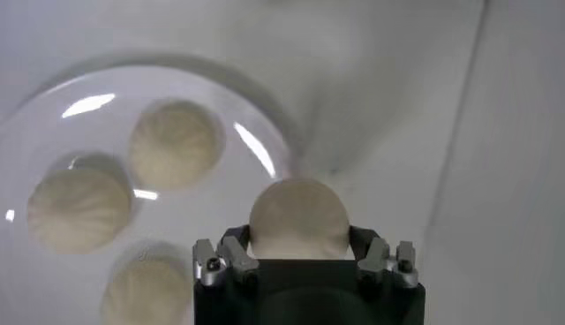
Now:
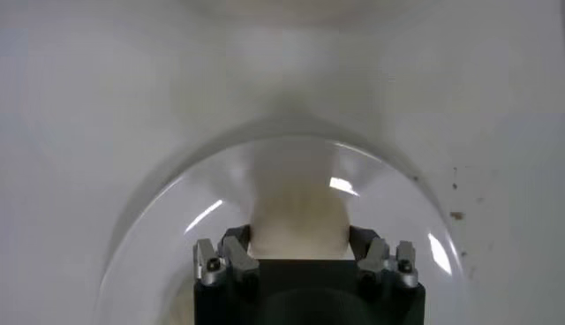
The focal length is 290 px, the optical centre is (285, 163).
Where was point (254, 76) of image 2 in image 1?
[192, 47]
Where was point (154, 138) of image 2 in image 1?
[91, 56]
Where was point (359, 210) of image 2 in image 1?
[225, 178]
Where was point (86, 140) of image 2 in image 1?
[32, 31]
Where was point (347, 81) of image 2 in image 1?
[261, 83]
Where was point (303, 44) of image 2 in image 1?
[240, 41]
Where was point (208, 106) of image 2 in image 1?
[146, 52]
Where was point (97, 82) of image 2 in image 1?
out of view
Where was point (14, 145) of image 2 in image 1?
out of view
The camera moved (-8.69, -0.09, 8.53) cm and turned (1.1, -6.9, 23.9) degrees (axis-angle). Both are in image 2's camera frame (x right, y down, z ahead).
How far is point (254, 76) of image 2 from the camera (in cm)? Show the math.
In image 1: (192, 47)
Lens distortion: small
With the camera's turn undone = (192, 47) rotated by (-1.1, 6.9, -23.9) degrees = (193, 96)
Disparity in x = 193 − 254 = -61 px
Pixels from centre = 193 − 285 = -92 px
Depth = (focal length × move right − pixels from centre × move ahead) ÷ disparity = (290 × (-8.69) − (-92) × 8.53) ÷ (-61) = (-2520.1 − (-784.76)) ÷ (-61) = -1735.34 ÷ (-61) = 28.4 cm
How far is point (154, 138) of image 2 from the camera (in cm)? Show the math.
In image 1: (91, 56)
Lens distortion: small
With the camera's turn undone = (91, 56) rotated by (-1.1, 6.9, -23.9) degrees = (115, 144)
Disparity in x = 115 − 154 = -39 px
Pixels from centre = 115 − 285 = -170 px
Depth = (focal length × move right − pixels from centre × move ahead) ÷ disparity = (290 × (-8.69) − (-170) × 8.53) ÷ (-39) = (-2520.1 − (-1450.1)) ÷ (-39) = -1070 ÷ (-39) = 27.4 cm
